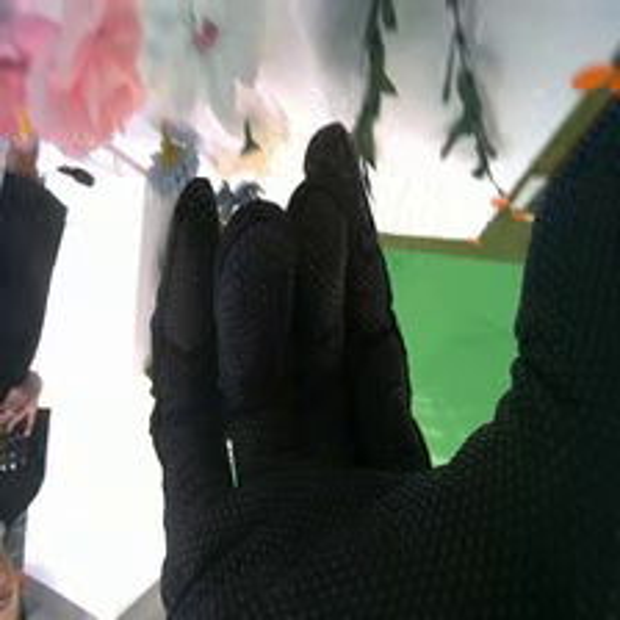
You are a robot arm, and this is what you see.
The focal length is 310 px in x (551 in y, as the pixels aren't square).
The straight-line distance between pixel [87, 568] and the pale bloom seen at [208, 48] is 360 cm.
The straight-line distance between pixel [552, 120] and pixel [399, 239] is 20 cm.
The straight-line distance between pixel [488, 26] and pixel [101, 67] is 15 cm.
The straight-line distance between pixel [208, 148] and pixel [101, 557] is 343 cm.
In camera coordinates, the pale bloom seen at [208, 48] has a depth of 12 cm.
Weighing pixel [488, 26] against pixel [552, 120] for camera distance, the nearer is pixel [488, 26].
